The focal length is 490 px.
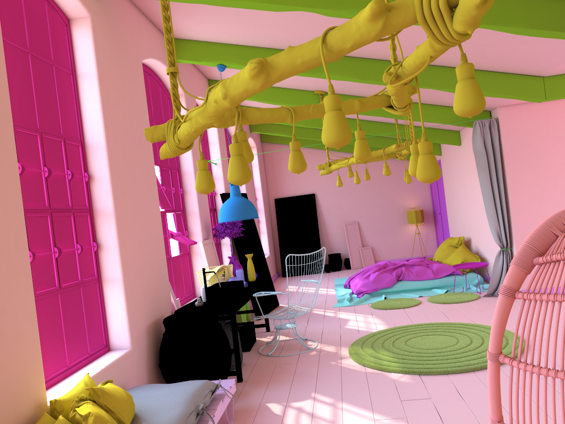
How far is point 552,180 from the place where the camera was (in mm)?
7371

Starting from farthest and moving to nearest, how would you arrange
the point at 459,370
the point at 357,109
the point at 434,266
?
the point at 434,266 → the point at 459,370 → the point at 357,109

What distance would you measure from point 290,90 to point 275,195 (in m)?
5.99

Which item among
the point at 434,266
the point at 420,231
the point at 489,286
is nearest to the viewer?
the point at 489,286

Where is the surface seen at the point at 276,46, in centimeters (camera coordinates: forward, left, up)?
(601, 7, 210)

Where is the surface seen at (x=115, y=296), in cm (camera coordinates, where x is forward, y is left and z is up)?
(422, 144, -68)

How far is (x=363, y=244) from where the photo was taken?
44.8 ft

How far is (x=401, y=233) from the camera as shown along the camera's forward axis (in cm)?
1353

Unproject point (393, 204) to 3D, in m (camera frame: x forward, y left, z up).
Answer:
(13.55, -3.08, 0.36)

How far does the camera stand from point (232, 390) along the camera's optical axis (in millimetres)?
4194

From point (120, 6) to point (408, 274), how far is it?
6627 millimetres

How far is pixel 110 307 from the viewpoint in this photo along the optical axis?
4225 millimetres

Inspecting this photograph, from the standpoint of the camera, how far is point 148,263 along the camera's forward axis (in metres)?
4.79

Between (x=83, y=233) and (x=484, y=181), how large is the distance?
5.99 m

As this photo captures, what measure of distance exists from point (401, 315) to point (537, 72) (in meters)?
3.71

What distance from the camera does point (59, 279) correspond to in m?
3.63

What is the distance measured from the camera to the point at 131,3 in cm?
516

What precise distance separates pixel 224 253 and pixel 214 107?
6.69m

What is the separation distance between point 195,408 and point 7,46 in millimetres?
2809

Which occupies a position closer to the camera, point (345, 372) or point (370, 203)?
point (345, 372)

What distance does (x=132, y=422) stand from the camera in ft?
10.4

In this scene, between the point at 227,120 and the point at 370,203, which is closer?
the point at 227,120
